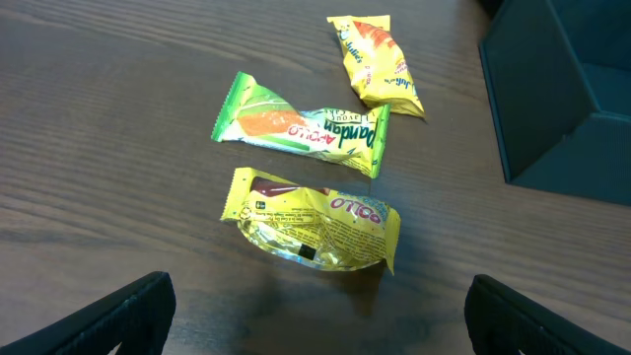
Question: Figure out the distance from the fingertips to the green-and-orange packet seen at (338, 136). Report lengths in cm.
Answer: 14.3 centimetres

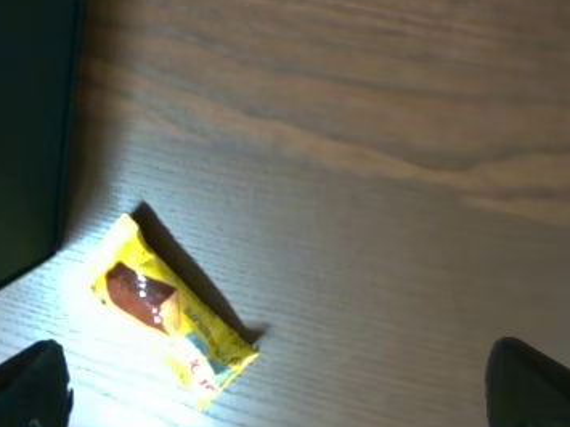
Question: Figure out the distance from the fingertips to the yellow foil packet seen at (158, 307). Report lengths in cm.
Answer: 20.4 centimetres

